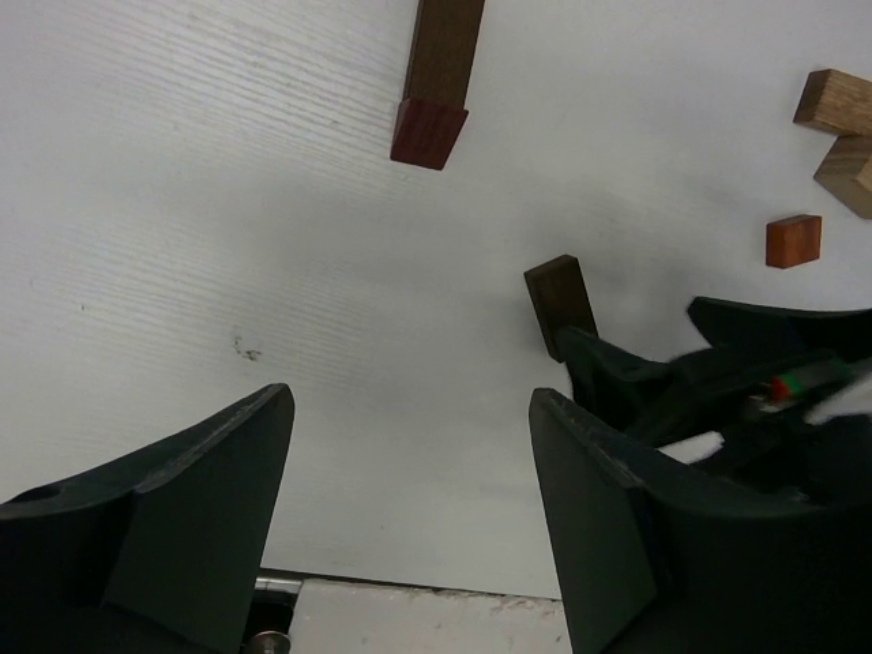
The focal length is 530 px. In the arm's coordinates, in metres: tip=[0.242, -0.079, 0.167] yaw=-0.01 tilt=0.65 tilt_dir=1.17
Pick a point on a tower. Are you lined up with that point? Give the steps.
Tower: at (433, 96)
Going straight down, the gripper lands at: (343, 288)
Gap right in the image ≈ 0.044 m
Gap up in the image ≈ 0.096 m
Image right, in the arm's axes = (cos(yaw), sin(yaw)) = (cos(-0.01), sin(-0.01)) = (1.000, -0.010)
Image up, in the arm's axes = (-sin(yaw), cos(yaw)) = (0.010, 1.000)
Move = gap right × image right + gap up × image up = 0.044 × (1.000, -0.010) + 0.096 × (0.010, 1.000) = (0.045, 0.096) m
Target = tip + move = (0.242, -0.079) + (0.045, 0.096) = (0.287, 0.017) m
Distance to move = √(0.045² + 0.096²) = 0.106 m
Lined up (within 0.02 m)? 0.106 ≥ 0.02, so no
